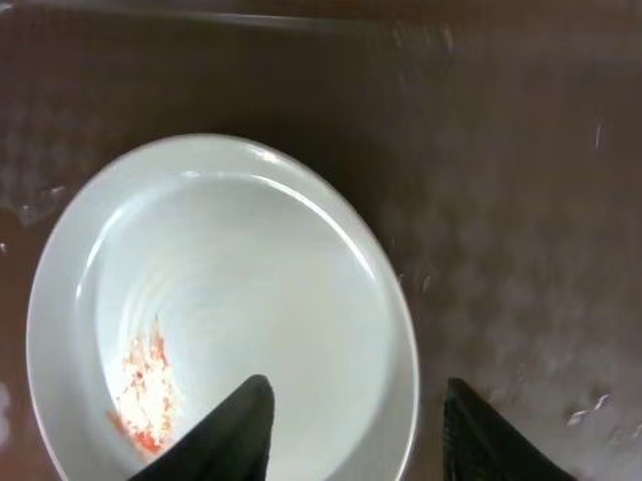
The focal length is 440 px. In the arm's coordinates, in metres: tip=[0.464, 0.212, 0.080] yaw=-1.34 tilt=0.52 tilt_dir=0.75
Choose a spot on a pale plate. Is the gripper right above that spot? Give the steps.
Pale plate: pixel (210, 241)
Spot straight below the gripper: (409, 331)
Gap right in the picture ~ -0.092 m
Gap up in the picture ~ 0.036 m
Picture right, in the arm's axes = (cos(yaw), sin(yaw)) = (cos(-1.34), sin(-1.34)) = (0.229, -0.973)
Picture up, in the arm's axes = (-sin(yaw), cos(yaw)) = (0.973, 0.229)
Move = gap right * picture right + gap up * picture up = -0.092 * (0.229, -0.973) + 0.036 * (0.973, 0.229) = (0.014, 0.098) m
Target = tip + move = (0.464, 0.212) + (0.014, 0.098) = (0.478, 0.310) m
Length of the move = sqrt(0.014**2 + 0.098**2) = 0.099 m
Lined up (within 0.02 m)? 0.099 >= 0.02, so no
